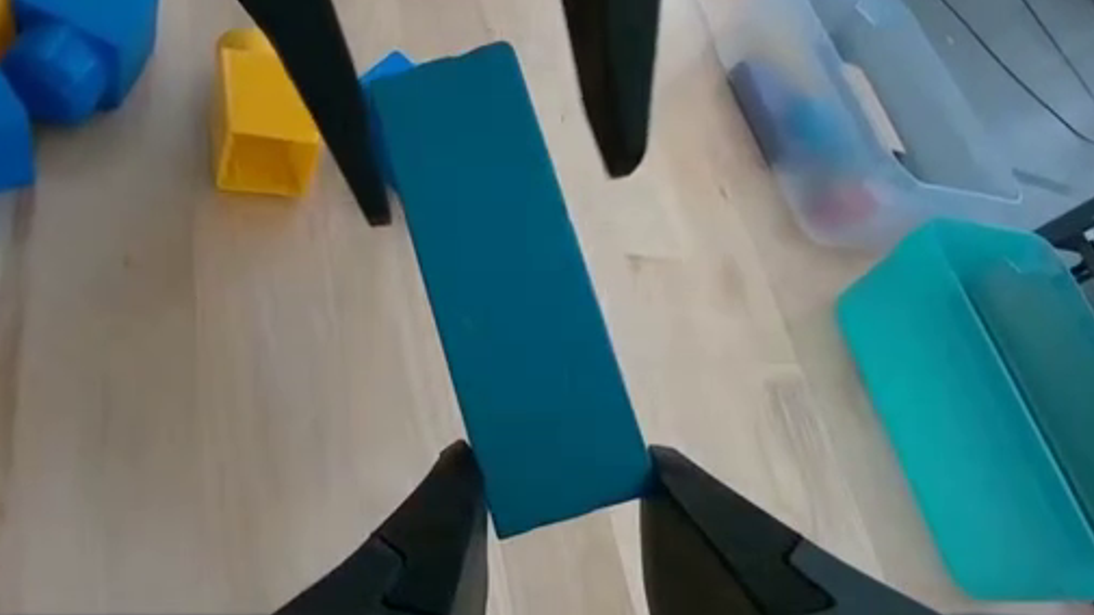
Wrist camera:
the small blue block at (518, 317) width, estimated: 2.3cm
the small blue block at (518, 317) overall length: 7.0cm
